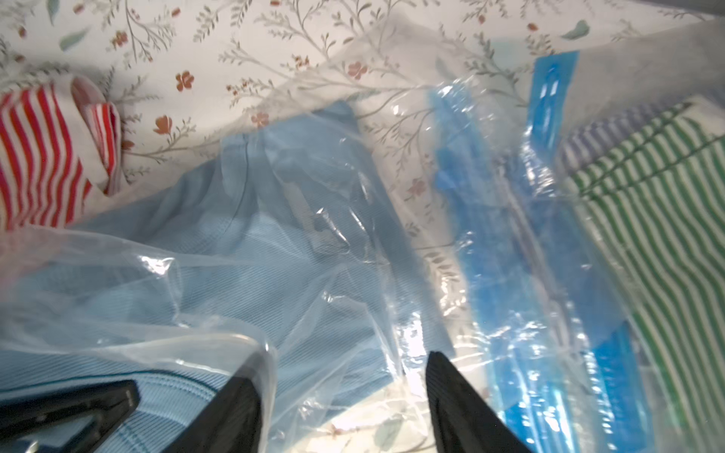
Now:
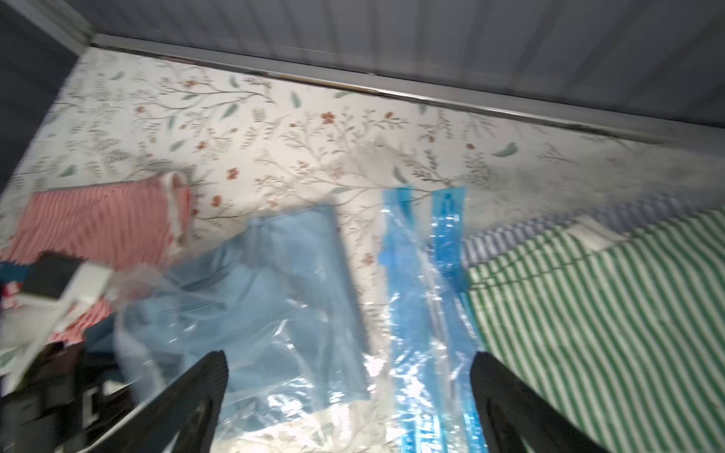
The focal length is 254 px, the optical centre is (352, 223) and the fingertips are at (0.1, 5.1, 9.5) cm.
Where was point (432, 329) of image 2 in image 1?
[527, 265]
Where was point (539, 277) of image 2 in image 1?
[656, 177]
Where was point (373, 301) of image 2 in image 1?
[433, 242]
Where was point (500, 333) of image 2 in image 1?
[624, 254]
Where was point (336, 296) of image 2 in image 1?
[389, 234]
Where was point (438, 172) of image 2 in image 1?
[495, 62]
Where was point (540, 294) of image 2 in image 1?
[661, 199]
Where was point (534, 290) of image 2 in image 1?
[653, 195]
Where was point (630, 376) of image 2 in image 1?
out of view
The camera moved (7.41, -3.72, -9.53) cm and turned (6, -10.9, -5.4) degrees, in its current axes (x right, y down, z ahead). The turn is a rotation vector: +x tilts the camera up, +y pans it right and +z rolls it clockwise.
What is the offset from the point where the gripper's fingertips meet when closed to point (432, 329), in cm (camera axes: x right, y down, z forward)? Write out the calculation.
Same point in image 1: (527, 265)
Lens distortion: small
Without the rotation = (527, 265) rotated by (-6, 10.9, 5.4) degrees = (610, 325)
Shift in x = 610 - 432 = 178 px
Pixels from centre = 610 - 352 = 258 px
Depth = (focal length * move right - pixels from centre * move ahead) / shift = (254 * 7.41 - 258 * (-9.53)) / 178 = (1882.14 - (-2458.74)) / 178 = 4340.88 / 178 = 24.4 cm
Right of the camera: about 7.7 cm
Down from the camera: about 9.5 cm
Offset = (right, down, depth) - fingertips = (7.7, 9.5, 24.4) - (0.1, 5.1, 9.5) = (7.6, 4.4, 14.9) cm
Is that point where the fingertips would close? no
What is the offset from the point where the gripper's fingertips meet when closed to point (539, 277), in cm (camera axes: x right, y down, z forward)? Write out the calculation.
Same point in image 1: (656, 177)
Lens distortion: small
Without the rotation = (656, 177) rotated by (-6, 10.9, 5.4) degrees = (809, 234)
Shift in x = 809 - 539 = 270 px
Pixels from centre = 809 - 352 = 457 px
Depth = (focal length * move right - pixels from centre * move ahead) / shift = (254 * 7.41 - 457 * (-9.53)) / 270 = (1882.14 - (-4355.21)) / 270 = 6237.35 / 270 = 23.1 cm
Right of the camera: about 17.0 cm
Down from the camera: about 4.6 cm
Offset = (right, down, depth) - fingertips = (17.0, 4.6, 23.1) - (0.1, 5.1, 9.5) = (16.9, -0.5, 13.6) cm
Is that point where the fingertips would close? no
